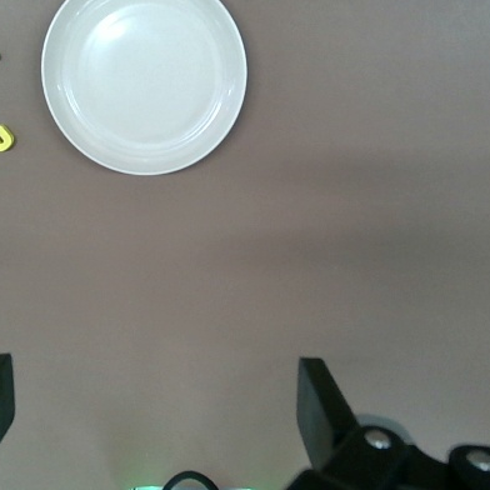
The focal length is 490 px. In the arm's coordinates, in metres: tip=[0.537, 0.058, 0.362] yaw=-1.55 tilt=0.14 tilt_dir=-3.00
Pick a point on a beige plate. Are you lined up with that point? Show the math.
Beige plate: at (143, 70)
Where the gripper would land: (172, 165)
Offset right in the picture ≈ -0.028 m
Offset up in the picture ≈ 0.096 m
Picture right, in the arm's axes = (cos(yaw), sin(yaw)) = (cos(-1.55), sin(-1.55)) = (0.021, -1.000)
Picture up, in the arm's axes = (-sin(yaw), cos(yaw)) = (1.000, 0.021)
Move = offset right * picture right + offset up * picture up = -0.028 * (0.021, -1.000) + 0.096 * (1.000, 0.021) = (0.095, 0.030) m
Target = tip + move = (0.537, 0.058) + (0.095, 0.030) = (0.632, 0.088) m
Length of the move = sqrt(0.095^2 + 0.030^2) = 0.100 m
Lined up (within 0.02 m)? 0.100 >= 0.02, so no
